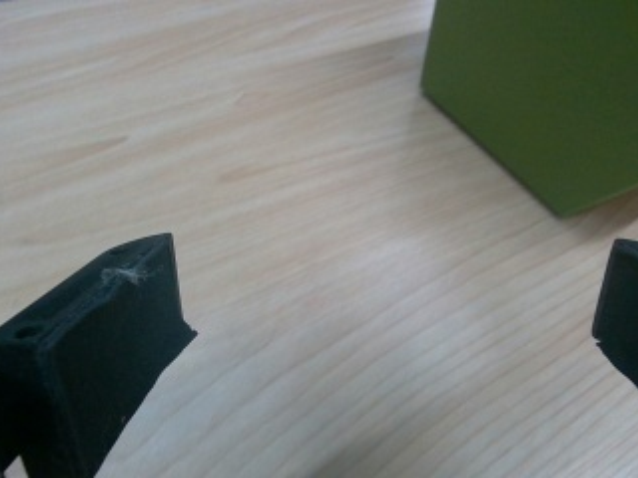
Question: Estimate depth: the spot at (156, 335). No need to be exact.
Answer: 8 centimeters

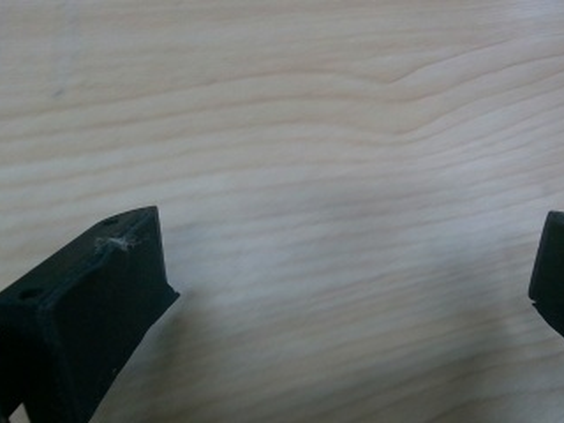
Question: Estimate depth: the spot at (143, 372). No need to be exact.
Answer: 10 centimeters

